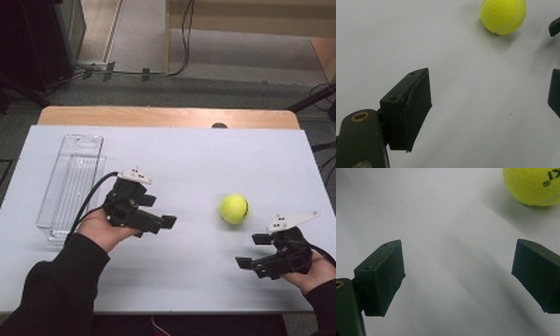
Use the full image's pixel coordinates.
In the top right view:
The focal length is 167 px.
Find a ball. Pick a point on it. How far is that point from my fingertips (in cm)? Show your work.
Where the fingertips would meet: pixel (487, 79), depth ≈ 11.2 cm
Ball: pixel (503, 10), depth ≈ 21.8 cm
Ahead = object depth - fingertip depth = 21.8 - 11.2 = 10.6 cm
Right of the fingertips ≈ 3.1 cm
Down from the fingertips ≈ -8.9 cm
Total distance = √(ahead² + right² + down²) = √(10.6² + 3.1² + (-8.9)²) = 14.2 cm
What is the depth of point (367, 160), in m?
0.046
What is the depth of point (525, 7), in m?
0.229
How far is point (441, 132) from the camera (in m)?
0.180
